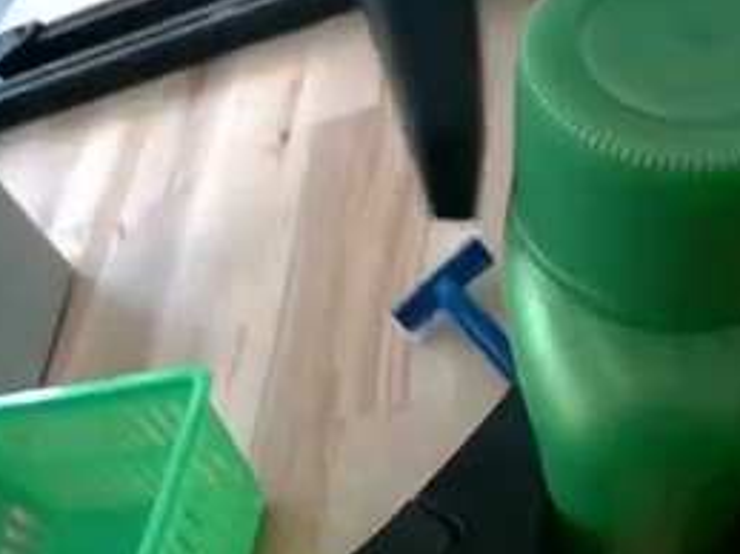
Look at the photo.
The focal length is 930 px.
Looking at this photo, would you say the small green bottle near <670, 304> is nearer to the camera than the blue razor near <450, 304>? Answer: Yep
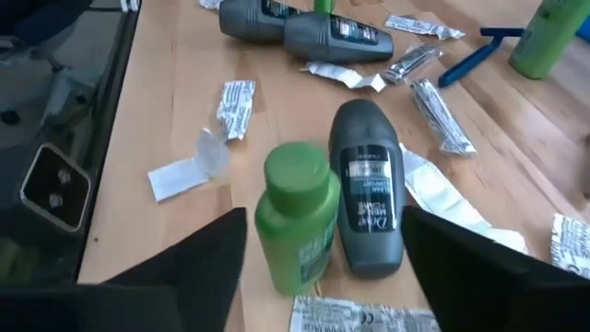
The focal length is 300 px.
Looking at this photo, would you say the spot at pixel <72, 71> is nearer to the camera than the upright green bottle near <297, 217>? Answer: Nope
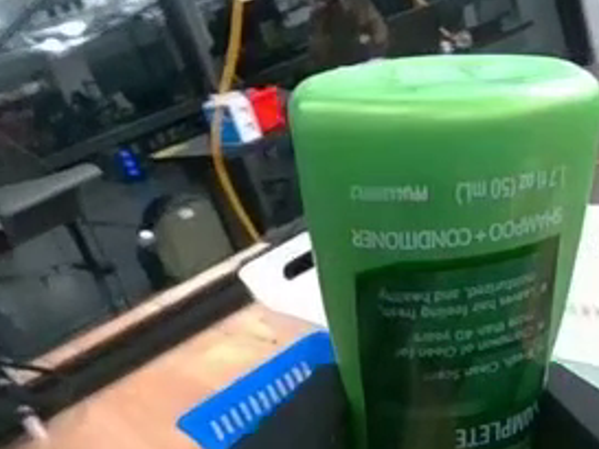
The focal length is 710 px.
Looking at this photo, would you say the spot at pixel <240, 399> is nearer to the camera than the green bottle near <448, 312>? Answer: Nope
